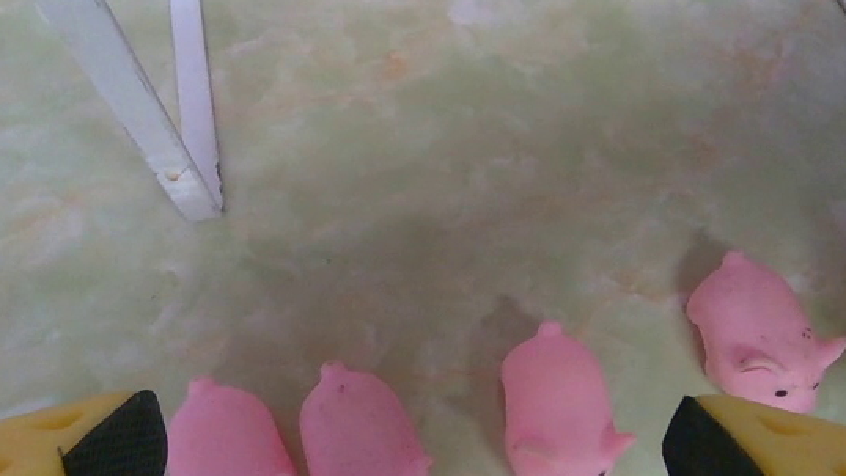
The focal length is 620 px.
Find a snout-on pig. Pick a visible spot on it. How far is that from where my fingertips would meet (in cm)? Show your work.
Where the fingertips would meet: pixel (417, 385), depth ≈ 9.5 cm
Snout-on pig: pixel (565, 445), depth ≈ 16.1 cm
Ahead = object depth - fingertip depth = 16.1 - 9.5 = 6.6 cm
Right of the fingertips ≈ 3.9 cm
Down from the fingertips ≈ 3.6 cm
Total distance = sqrt(ahead^2 + right^2 + down^2) = sqrt(6.6^2 + 3.9^2 + 3.6^2) = 8.5 cm
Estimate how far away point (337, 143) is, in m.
0.227
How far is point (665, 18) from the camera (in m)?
0.261
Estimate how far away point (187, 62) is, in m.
0.238
